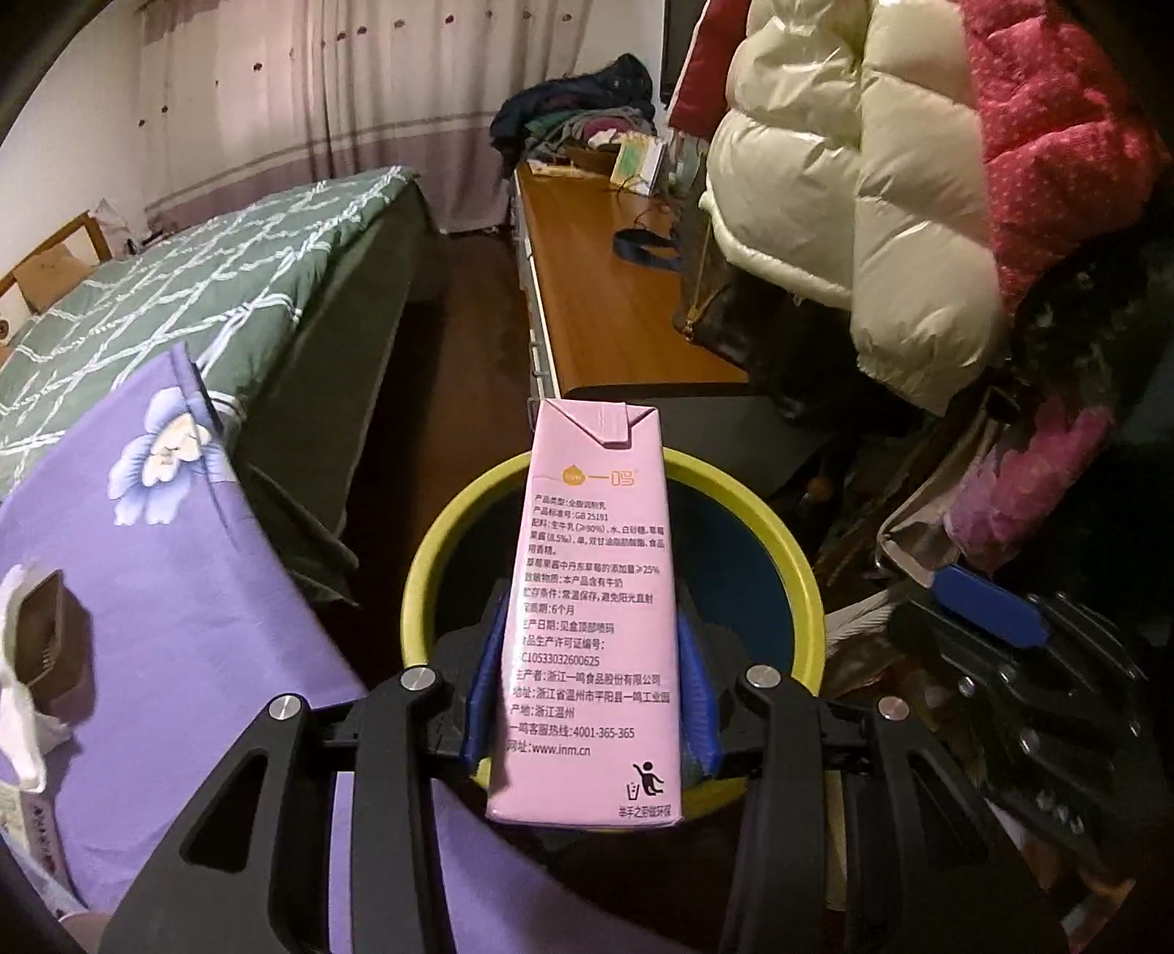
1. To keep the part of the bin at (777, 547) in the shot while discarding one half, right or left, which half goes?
left
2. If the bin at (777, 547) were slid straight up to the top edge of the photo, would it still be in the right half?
yes
